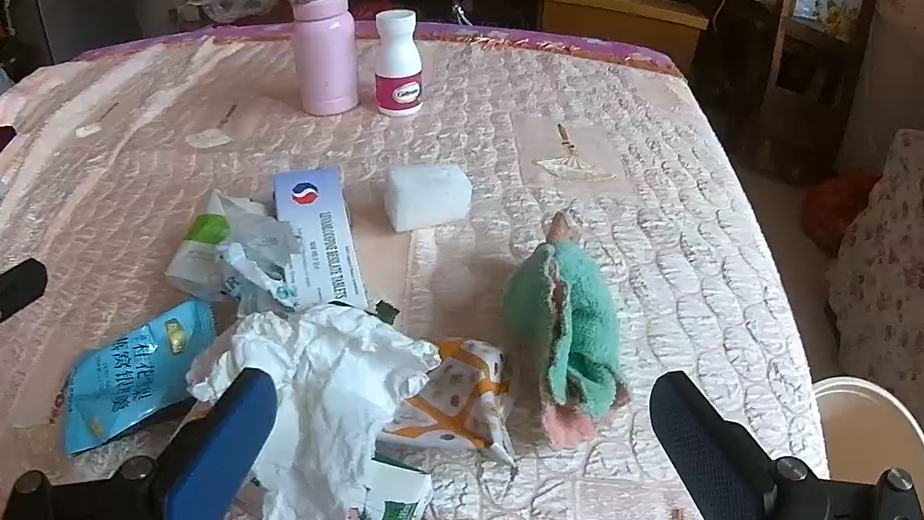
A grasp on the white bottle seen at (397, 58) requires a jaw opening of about 47 millimetres.
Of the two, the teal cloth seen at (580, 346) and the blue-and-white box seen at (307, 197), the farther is the blue-and-white box.
